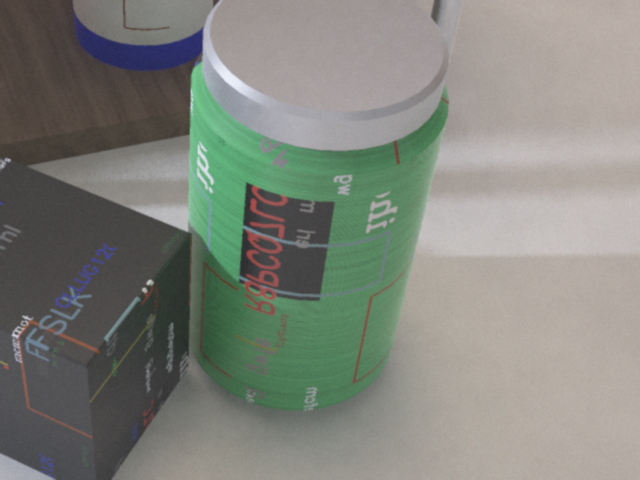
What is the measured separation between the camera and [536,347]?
0.455 metres

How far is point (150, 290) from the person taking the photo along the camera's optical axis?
35.8 centimetres

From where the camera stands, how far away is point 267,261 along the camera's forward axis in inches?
14.10

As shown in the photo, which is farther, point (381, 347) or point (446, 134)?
point (446, 134)

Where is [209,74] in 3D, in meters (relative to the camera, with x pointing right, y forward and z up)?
(-0.033, 0.335, 0.050)

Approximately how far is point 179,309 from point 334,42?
11.3 cm

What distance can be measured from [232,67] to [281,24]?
0.090 feet

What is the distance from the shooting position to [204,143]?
0.346 meters

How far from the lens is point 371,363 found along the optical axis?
1.356 ft

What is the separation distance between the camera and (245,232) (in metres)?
0.354

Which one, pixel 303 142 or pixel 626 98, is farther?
pixel 626 98

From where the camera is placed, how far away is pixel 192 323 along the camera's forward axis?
416mm

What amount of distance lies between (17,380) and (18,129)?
0.170 m

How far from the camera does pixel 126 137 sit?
509 millimetres

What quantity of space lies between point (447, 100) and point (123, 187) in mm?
189

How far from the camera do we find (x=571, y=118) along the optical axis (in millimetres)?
561

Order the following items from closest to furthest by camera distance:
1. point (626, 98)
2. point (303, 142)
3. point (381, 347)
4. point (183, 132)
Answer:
1. point (303, 142)
2. point (381, 347)
3. point (183, 132)
4. point (626, 98)

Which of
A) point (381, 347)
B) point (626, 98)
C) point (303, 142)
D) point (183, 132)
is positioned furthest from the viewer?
point (626, 98)

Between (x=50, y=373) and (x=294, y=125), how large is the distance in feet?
0.356

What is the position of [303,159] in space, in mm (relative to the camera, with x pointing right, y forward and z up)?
(-5, 328, 24)

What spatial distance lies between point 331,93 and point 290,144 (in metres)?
0.019

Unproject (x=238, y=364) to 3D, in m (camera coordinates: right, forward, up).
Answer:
(-0.029, 0.402, -0.045)

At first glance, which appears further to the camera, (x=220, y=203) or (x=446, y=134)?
(x=446, y=134)
